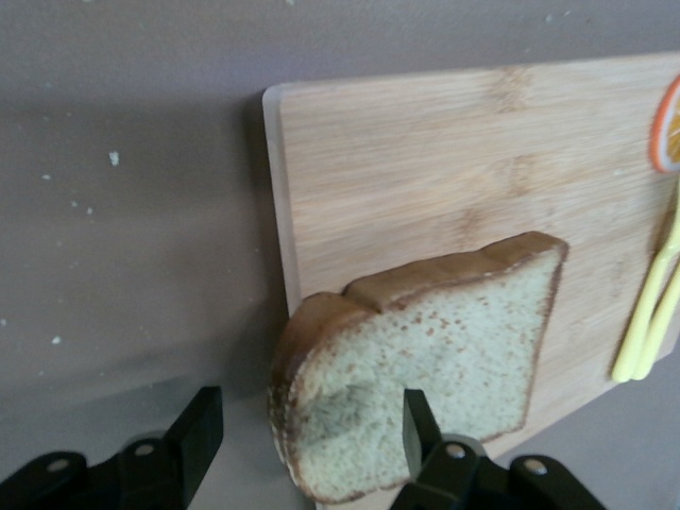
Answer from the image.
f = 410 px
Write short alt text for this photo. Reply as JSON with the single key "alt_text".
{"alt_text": "A slice of bread on a wooden board on a gray surface, with black gripper fingers in the foreground and yellow handles and an orange-rimmed item at the right edge."}
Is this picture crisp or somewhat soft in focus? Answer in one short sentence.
The picture is somewhat soft and slightly blurry.
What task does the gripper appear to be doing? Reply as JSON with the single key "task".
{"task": "reaching toward a slice of bread, apparently to pick it up or having just put it down"}
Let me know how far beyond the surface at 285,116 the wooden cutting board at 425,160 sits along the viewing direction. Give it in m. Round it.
Roughly 0.03 m.
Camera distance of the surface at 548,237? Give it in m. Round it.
Approximately 0.19 m.
